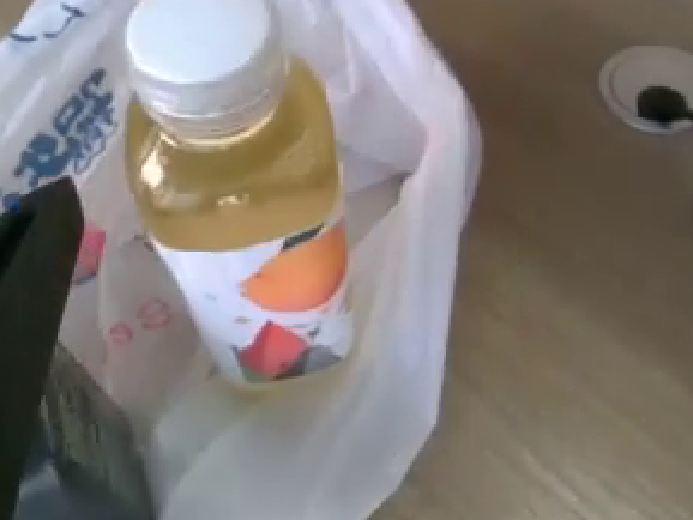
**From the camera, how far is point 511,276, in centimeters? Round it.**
34cm

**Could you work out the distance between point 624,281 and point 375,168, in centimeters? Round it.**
12cm

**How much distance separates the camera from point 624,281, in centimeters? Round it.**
34cm

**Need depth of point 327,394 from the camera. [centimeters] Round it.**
30cm

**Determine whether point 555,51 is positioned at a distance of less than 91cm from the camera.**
yep

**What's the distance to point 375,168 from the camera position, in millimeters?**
363mm

